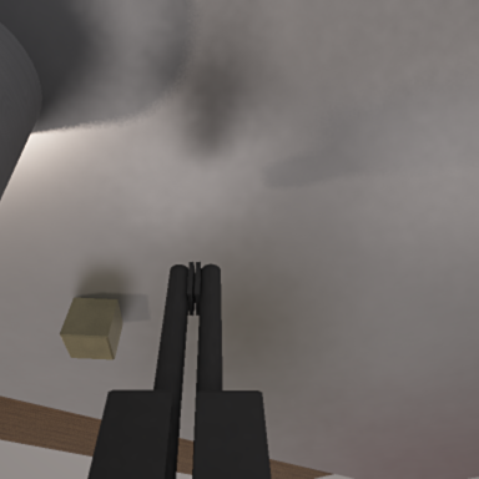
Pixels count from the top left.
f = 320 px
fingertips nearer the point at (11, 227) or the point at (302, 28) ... point at (302, 28)
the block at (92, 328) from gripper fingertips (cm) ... 12.7
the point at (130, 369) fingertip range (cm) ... 23.9
